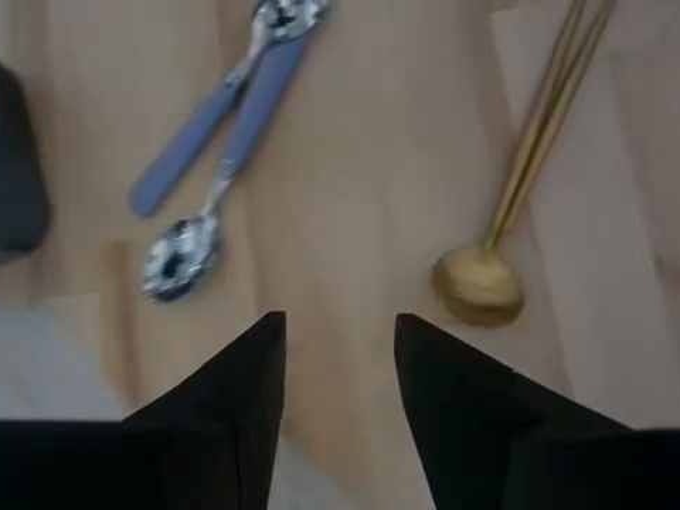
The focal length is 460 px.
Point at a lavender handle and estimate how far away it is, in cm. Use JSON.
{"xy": [282, 57], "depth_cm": 24.5}
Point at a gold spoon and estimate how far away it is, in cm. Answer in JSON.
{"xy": [478, 284], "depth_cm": 19.8}
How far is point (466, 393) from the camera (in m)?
0.070
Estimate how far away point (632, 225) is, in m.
0.207
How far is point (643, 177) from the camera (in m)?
0.208
